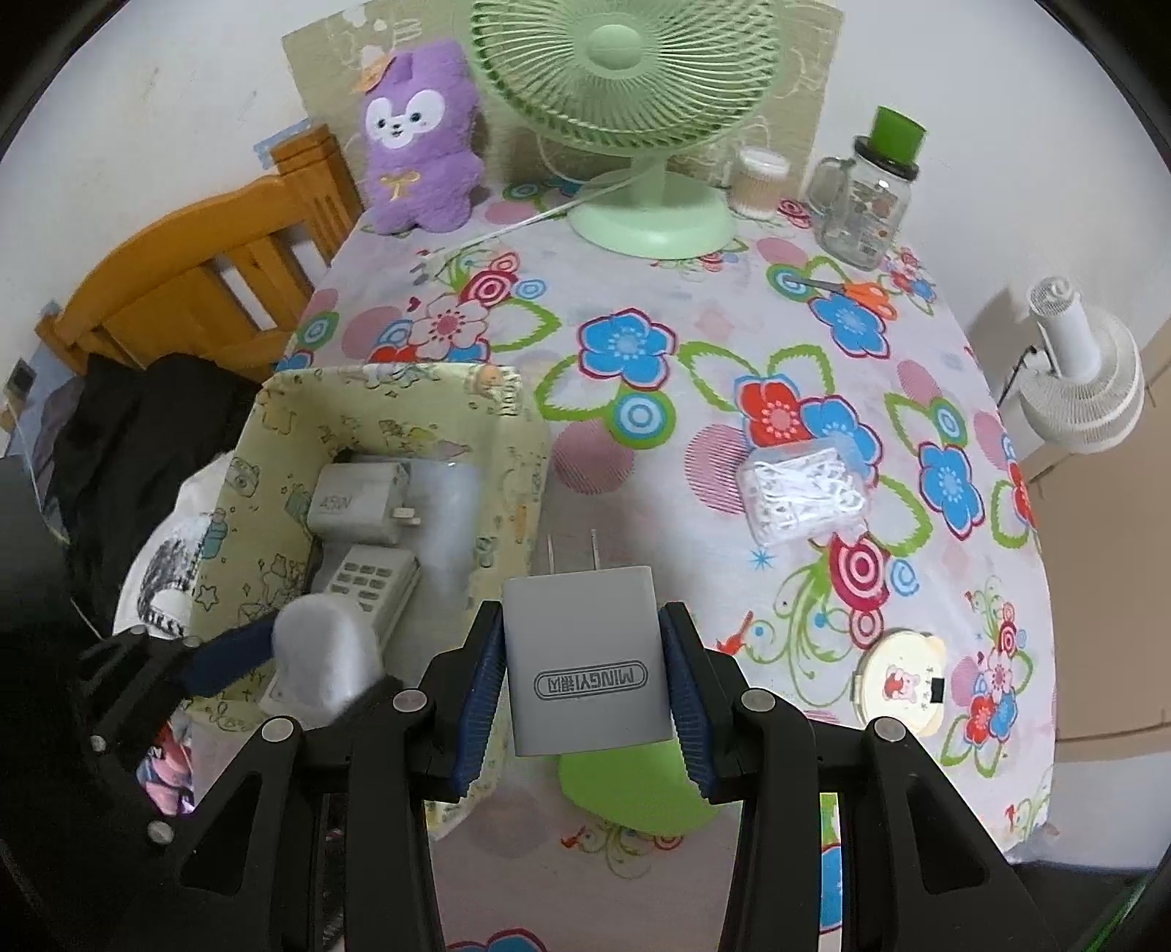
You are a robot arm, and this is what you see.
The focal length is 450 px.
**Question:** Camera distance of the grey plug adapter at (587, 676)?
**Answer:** Depth: 0.103 m.

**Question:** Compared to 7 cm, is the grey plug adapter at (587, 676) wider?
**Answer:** no

